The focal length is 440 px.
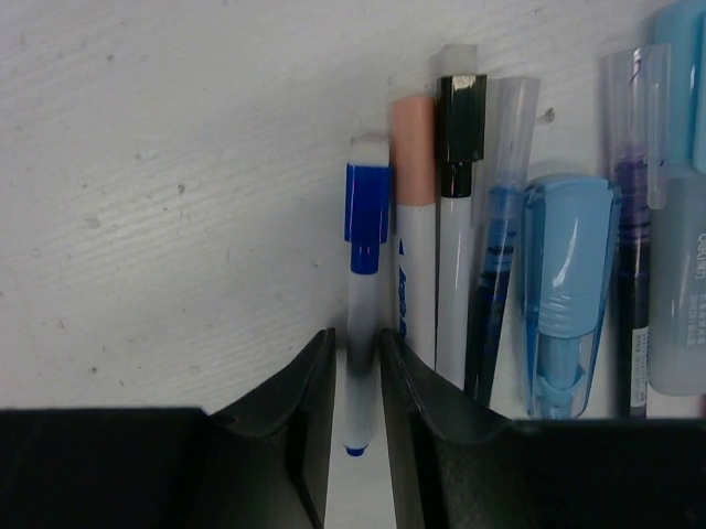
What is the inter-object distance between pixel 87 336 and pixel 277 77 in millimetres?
112

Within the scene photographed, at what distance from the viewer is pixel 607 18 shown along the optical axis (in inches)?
4.68

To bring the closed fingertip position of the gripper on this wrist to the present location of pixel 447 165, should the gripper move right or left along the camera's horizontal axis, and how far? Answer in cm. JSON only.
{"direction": "right", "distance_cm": 2.6}

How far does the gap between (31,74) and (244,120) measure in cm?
6.4

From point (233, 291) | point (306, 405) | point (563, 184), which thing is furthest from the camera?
point (233, 291)

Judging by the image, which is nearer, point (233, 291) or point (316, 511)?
point (316, 511)

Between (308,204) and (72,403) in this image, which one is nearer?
(308,204)

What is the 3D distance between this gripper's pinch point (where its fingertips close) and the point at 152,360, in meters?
0.075

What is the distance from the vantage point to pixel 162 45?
12.4 centimetres

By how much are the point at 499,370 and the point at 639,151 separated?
0.082 m

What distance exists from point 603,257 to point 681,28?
0.062 metres

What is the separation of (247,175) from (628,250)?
0.391 feet

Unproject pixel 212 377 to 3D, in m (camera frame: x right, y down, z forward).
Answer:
(-0.054, 0.038, 0.156)

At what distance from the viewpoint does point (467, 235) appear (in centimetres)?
13.1

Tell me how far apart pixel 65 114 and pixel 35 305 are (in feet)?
0.221

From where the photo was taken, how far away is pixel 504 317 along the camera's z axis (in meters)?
0.146

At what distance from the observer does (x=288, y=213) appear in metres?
0.138

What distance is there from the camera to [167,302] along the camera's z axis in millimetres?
148

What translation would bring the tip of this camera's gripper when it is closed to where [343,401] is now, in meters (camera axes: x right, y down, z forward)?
(-0.005, 0.029, 0.006)

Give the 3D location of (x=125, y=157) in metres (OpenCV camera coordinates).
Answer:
(-0.074, -0.036, 0.134)

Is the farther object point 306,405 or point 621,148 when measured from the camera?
point 621,148

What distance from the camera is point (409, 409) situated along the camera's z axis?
0.085 meters

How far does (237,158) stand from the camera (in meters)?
0.133

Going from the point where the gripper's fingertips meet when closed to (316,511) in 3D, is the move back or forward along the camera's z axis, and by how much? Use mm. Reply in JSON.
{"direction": "back", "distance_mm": 47}

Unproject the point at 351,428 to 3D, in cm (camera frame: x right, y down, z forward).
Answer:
(-0.4, 5.5, 15.3)

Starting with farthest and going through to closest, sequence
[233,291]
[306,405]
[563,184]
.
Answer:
[233,291], [563,184], [306,405]

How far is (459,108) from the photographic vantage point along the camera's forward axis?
0.117 m
